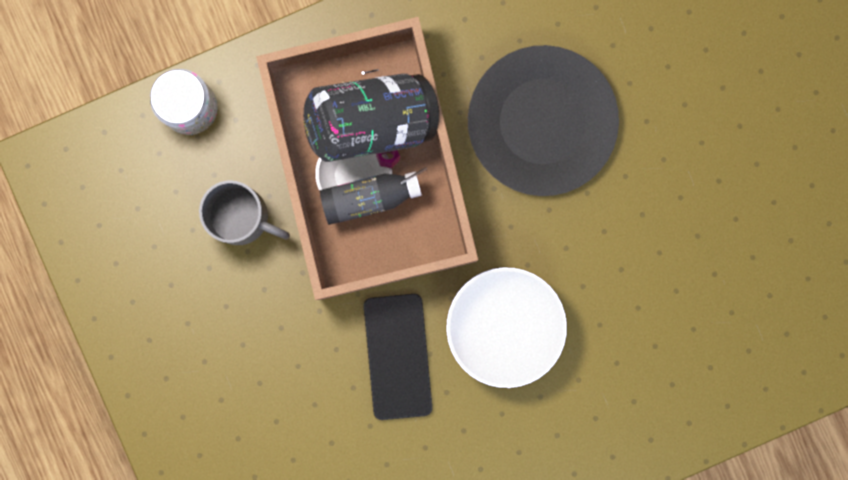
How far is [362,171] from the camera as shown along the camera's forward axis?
102.84 inches

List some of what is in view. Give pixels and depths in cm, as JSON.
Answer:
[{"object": "bottle", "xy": [367, 196], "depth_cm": 253.8}, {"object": "jar", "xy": [183, 101], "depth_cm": 248.8}]

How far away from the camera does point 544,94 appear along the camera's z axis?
261.8cm

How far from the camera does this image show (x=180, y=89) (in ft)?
8.16

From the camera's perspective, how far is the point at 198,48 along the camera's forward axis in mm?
3272

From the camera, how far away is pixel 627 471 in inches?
102.68

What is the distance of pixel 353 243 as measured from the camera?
261.3cm

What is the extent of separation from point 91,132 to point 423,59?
0.44 metres

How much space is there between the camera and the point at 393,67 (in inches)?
103.16

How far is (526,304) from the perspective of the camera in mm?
2607

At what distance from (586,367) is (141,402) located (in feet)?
1.83

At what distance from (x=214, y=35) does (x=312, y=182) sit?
0.73 metres

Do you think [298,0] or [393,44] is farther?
[298,0]

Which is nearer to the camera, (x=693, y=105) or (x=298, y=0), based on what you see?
(x=693, y=105)

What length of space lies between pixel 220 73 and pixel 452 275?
0.39 metres

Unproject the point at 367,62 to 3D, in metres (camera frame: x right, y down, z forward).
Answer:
(-0.071, -0.222, 2.620)

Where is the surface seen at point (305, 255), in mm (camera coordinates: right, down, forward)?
(-141, 19, 2496)
